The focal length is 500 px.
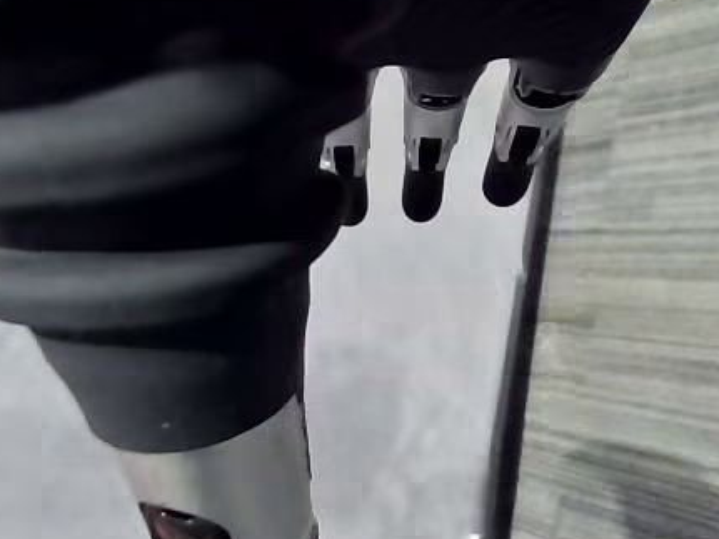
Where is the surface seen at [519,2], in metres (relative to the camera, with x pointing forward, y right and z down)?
(0.072, 0.022, -0.036)

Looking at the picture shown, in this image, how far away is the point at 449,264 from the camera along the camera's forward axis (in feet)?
1.895

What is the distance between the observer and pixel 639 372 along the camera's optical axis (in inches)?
22.51

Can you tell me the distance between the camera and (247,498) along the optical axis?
71 millimetres

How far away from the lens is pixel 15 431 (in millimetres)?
247

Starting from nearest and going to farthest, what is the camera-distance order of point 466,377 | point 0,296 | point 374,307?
point 0,296 < point 374,307 < point 466,377

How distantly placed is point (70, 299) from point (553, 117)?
0.127 metres

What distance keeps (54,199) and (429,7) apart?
5.1 cm

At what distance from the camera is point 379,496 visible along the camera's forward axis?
0.477 meters

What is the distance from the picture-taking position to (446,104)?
0.150m

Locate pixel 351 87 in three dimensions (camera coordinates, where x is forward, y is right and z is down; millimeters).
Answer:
(60, -1, -21)

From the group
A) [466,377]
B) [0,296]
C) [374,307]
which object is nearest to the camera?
[0,296]

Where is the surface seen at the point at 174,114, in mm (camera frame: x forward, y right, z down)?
(47, -17, -14)

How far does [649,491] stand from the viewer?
528mm

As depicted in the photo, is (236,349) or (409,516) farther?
(409,516)

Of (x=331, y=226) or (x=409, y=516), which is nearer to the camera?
(x=331, y=226)

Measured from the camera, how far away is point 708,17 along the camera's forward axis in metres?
0.657

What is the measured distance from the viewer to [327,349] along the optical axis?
420 millimetres

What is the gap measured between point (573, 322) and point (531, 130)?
548 mm

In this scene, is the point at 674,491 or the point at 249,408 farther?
the point at 674,491

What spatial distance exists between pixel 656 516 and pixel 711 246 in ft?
0.985

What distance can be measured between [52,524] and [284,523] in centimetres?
25.6

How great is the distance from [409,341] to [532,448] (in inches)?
9.61
